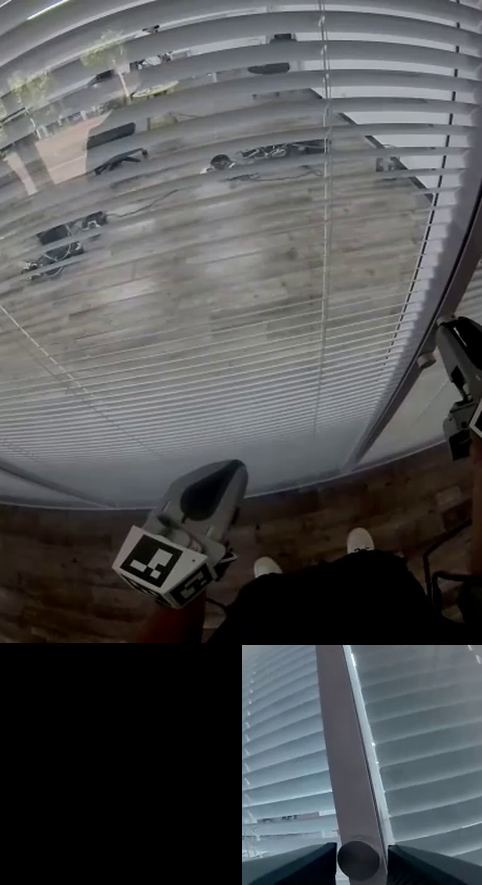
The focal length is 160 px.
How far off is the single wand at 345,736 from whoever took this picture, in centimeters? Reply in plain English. That's 12.1 cm.
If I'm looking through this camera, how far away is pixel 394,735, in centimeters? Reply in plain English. Pixel 394,735 sits about 16.7 cm away.
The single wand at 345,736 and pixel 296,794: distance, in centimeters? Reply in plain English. roughly 11.6 cm
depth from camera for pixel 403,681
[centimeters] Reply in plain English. Estimated at 17.5 cm.
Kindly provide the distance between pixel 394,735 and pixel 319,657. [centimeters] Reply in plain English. approx 11.3 cm
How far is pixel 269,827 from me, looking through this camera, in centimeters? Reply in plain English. I'd estimate 19.9 cm.
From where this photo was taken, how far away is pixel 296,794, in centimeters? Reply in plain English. 19.3 cm or so.
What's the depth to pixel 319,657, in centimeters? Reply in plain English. It's about 14.0 cm away.
